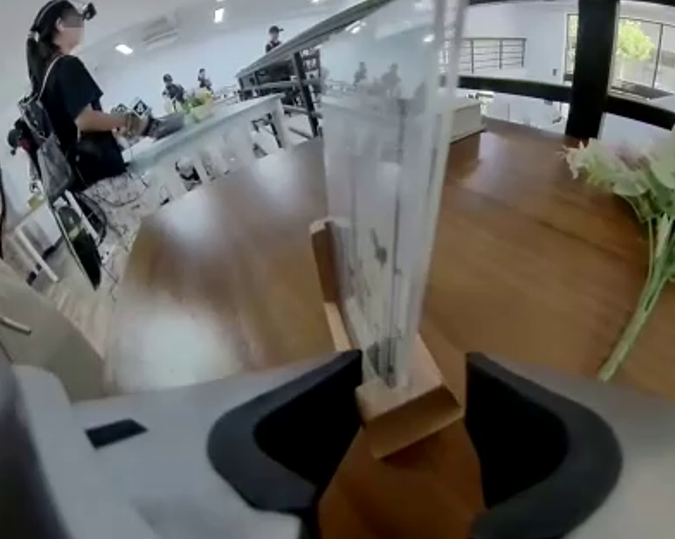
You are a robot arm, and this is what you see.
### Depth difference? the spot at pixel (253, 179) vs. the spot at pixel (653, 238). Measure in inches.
11.7 inches

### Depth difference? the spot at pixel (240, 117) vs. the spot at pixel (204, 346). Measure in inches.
36.2 inches

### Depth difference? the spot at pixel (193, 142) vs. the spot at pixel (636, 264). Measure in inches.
34.6 inches

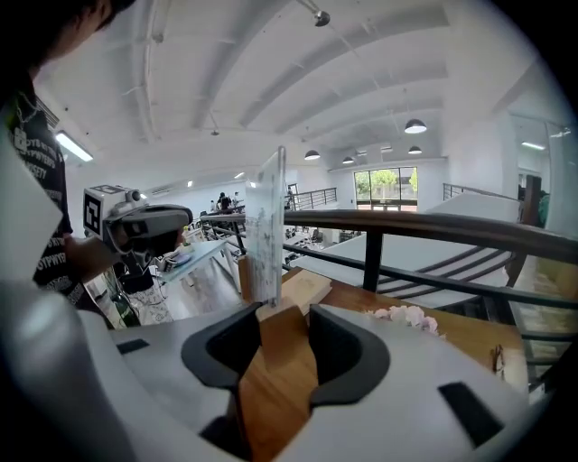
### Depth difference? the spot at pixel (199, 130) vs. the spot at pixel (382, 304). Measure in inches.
98.9 inches

